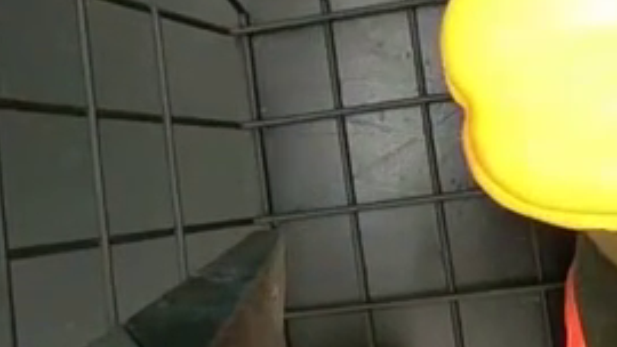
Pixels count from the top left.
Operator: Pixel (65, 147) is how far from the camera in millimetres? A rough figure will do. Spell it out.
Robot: One hundred seventy millimetres
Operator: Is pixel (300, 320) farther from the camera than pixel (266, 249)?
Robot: Yep
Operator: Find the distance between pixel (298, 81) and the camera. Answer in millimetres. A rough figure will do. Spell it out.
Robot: Two hundred twenty-four millimetres
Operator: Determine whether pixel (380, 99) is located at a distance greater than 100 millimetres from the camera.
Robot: Yep
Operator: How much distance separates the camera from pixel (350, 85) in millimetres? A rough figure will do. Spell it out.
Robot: Two hundred twenty-one millimetres
